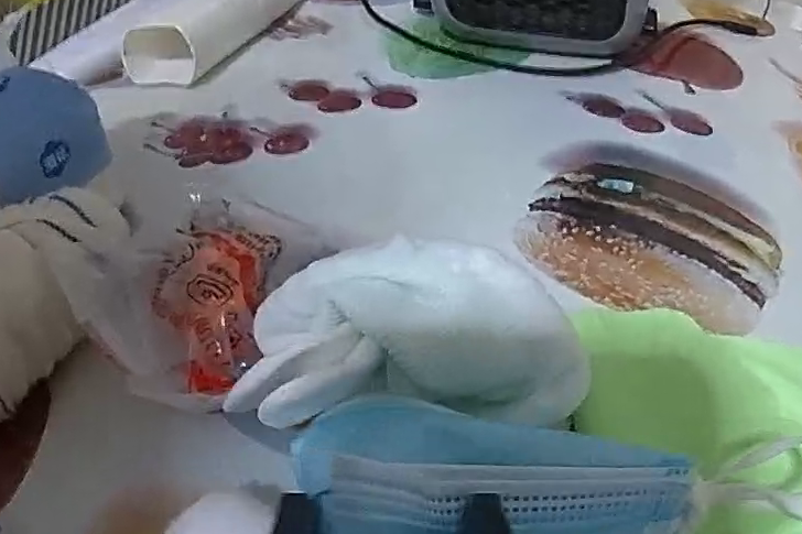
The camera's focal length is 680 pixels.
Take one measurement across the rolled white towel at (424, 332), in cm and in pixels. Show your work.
Real size ~ 7.6 cm
Edge pixels: (253, 333), (577, 332)
Apparent size = sqrt((577 - 253)**2 + (333 - 332)**2) = 324 px
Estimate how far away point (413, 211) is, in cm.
23.8
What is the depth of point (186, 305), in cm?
17.9
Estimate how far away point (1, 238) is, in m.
0.172
